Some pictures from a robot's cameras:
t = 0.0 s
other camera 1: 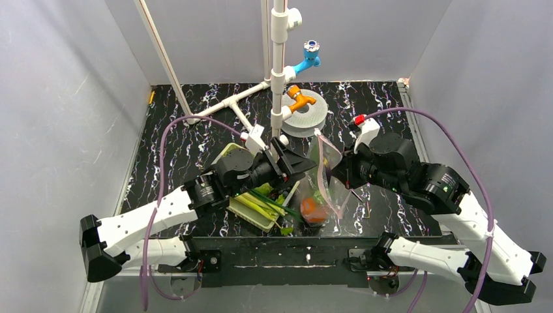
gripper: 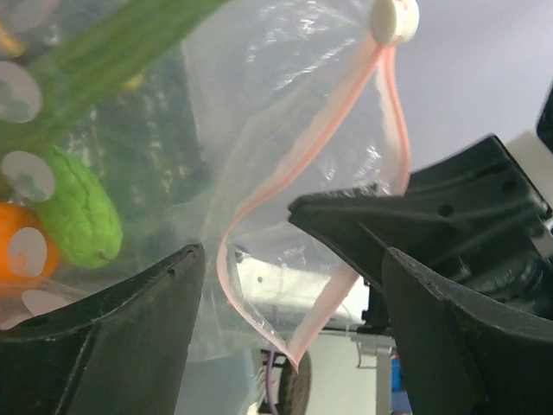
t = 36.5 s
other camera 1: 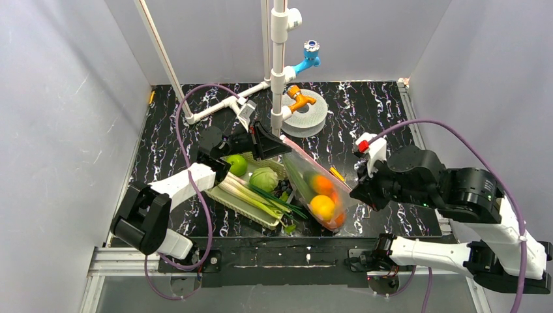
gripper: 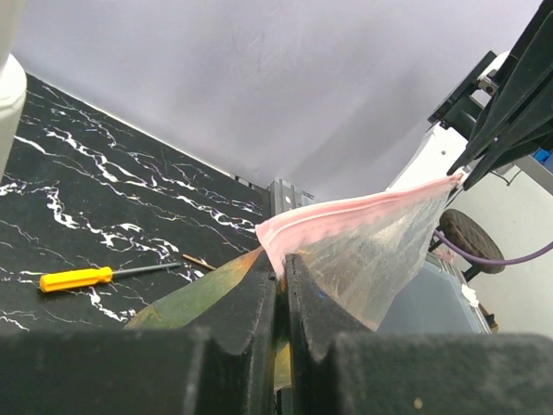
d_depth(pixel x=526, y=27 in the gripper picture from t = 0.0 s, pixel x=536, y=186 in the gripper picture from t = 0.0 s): 30.1 cm
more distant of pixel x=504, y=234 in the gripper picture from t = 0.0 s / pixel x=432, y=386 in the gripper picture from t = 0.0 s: Pixel x=504, y=234 in the gripper picture from t = 0.0 s
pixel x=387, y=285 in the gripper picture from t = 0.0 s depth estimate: 13.9 cm
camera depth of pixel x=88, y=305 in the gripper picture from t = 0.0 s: 8.9 cm
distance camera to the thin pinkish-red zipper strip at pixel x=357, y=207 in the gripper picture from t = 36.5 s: 16.7 cm
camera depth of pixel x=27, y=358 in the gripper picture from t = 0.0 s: 5.4 cm
